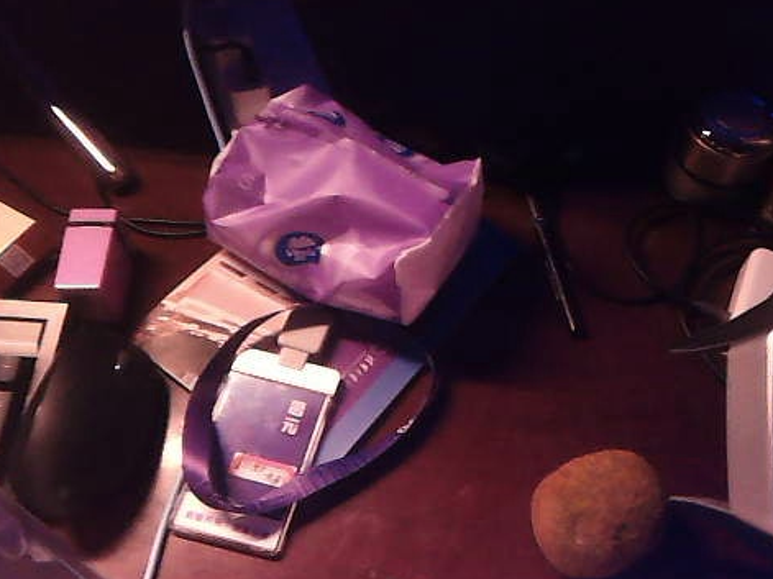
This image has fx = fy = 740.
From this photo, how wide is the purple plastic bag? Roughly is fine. Side to side, the width of the purple plastic bag is about 10 centimeters.
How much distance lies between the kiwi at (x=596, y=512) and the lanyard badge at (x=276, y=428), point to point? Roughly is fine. Going straight from the kiwi to the lanyard badge covers 18 centimeters.
